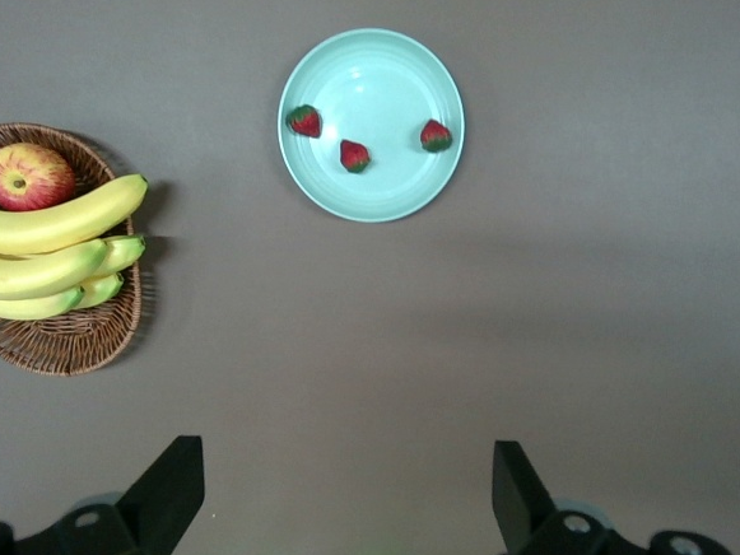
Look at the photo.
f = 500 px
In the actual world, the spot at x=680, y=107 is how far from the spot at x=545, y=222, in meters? 0.196 m
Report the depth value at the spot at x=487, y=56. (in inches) 21.1 in
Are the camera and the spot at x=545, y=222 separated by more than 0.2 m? yes
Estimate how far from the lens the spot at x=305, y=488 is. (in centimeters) 64.2 cm
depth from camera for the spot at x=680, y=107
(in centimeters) 54.9 cm
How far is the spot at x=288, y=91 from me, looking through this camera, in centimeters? 52.1 cm
